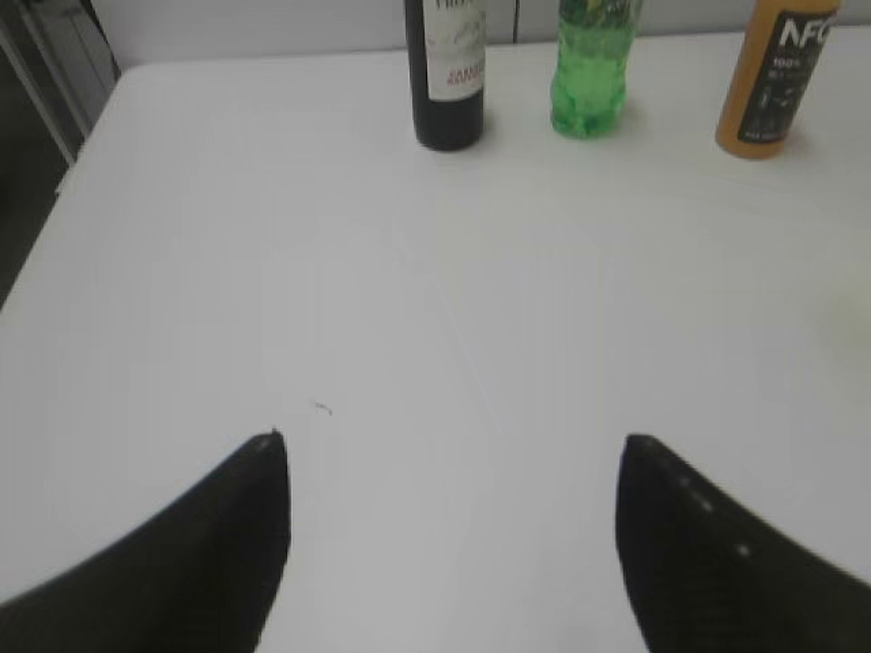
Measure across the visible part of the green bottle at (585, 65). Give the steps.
True size ≈ 5.0 cm
Endpoints: (558, 63), (624, 70)
Apparent size = √((624 − 558)² + (70 − 63)²) = 66 px
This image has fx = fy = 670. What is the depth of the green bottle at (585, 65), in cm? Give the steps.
Distance from the camera = focal length × true size / apparent size = 670 × 5.0 / 66 = 50.8 cm
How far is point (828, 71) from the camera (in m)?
0.614
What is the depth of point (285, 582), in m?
0.325
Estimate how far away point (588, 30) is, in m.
0.478
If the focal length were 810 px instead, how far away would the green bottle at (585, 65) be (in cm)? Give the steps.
Distance from the camera = focal length × true size / apparent size = 810 × 5.0 / 66 = 61.4 cm
